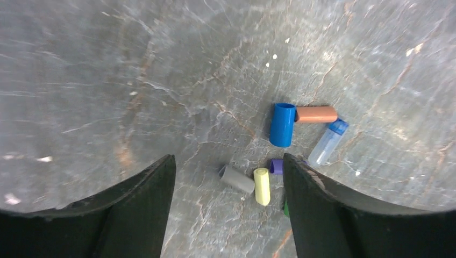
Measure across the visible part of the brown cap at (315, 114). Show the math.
True span ≈ 3.2 cm
Edges: (295, 115), (336, 114)
Span in the image = sqrt((336 - 295)^2 + (115 - 114)^2) = 41 px
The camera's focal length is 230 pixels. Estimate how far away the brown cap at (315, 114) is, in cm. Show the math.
Distance from the camera = focal length * true span / span in the image = 230 * 3.2 / 41 = 18.0 cm
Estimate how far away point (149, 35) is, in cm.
15.0
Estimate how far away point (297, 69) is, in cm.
16.9
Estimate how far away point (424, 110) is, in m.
0.19
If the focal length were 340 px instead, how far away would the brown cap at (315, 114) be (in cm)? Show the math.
Distance from the camera = focal length * true span / span in the image = 340 * 3.2 / 41 = 26.5 cm
